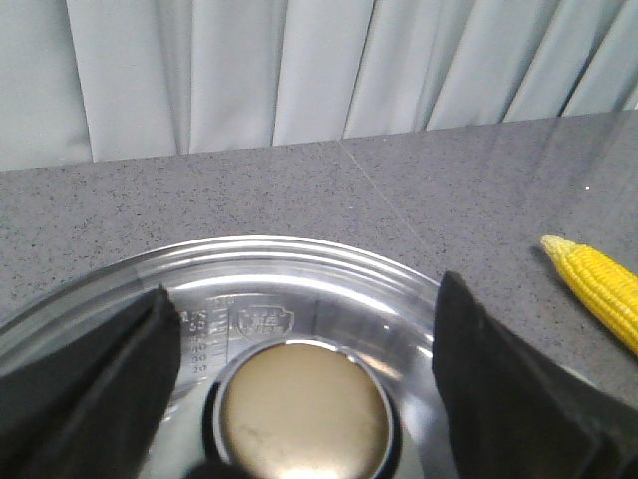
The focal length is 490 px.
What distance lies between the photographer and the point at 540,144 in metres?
0.67

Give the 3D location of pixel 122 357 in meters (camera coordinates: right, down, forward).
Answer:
(-0.033, 0.023, 0.082)

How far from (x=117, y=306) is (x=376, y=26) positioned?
419mm

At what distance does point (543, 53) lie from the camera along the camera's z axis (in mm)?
645

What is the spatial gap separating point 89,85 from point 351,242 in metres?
0.27

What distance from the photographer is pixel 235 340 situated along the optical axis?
0.24m

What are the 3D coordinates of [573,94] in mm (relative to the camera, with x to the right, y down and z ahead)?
(381, -185, 740)

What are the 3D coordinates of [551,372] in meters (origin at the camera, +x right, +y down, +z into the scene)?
(0.037, 0.025, 0.079)

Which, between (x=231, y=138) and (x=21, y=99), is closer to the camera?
(x=21, y=99)

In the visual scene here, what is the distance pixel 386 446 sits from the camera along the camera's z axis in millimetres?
107

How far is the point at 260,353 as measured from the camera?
12.1cm

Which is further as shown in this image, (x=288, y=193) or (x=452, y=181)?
(x=452, y=181)

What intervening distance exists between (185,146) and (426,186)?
0.875 ft

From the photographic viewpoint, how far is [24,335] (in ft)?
0.59

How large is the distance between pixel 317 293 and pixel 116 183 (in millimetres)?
315

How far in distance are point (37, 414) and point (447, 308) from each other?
3.14 inches

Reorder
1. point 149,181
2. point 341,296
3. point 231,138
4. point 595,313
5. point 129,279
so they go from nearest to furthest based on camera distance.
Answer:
point 129,279 → point 341,296 → point 595,313 → point 149,181 → point 231,138

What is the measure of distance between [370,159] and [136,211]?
0.884 feet

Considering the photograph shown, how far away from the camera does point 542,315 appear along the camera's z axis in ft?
1.36

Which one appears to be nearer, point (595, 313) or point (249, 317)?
point (249, 317)

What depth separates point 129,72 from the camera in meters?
0.44

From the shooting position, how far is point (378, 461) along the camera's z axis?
0.344ft

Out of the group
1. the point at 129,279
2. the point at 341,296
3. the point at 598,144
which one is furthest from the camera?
the point at 598,144
